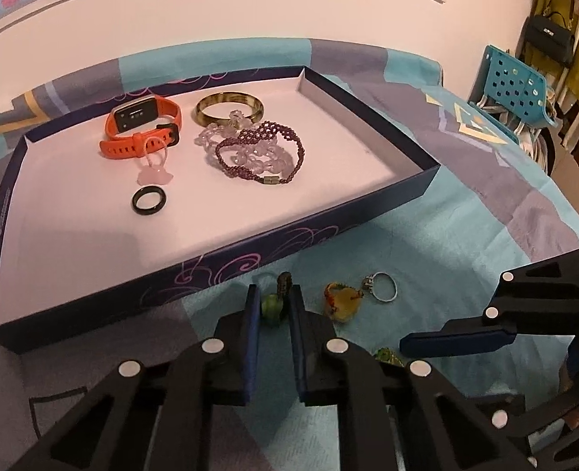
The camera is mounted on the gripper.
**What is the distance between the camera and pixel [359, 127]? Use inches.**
Approximately 9.0 inches.

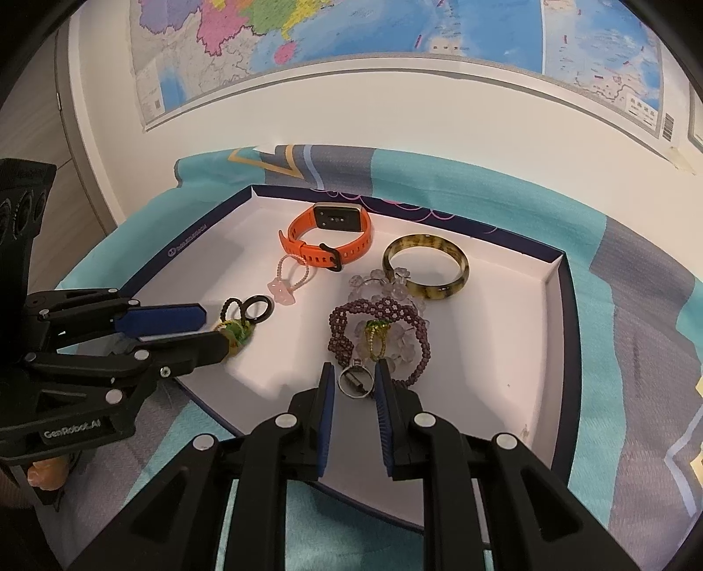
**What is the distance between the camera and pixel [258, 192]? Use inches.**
Approximately 10.0 inches.

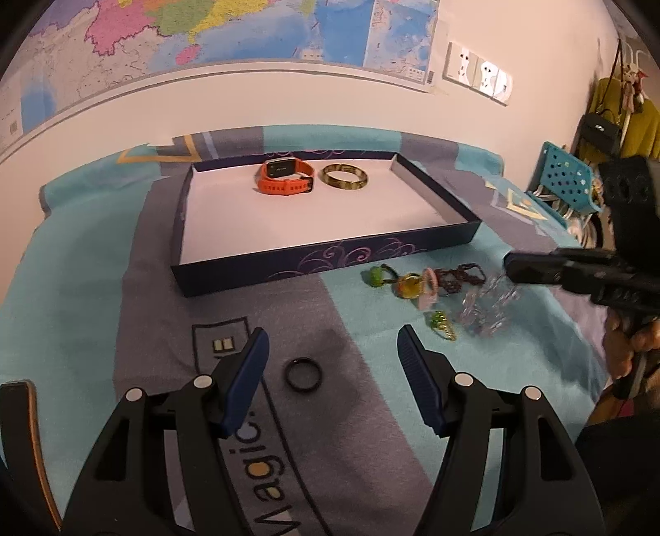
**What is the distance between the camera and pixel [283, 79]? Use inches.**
Approximately 11.9 inches.

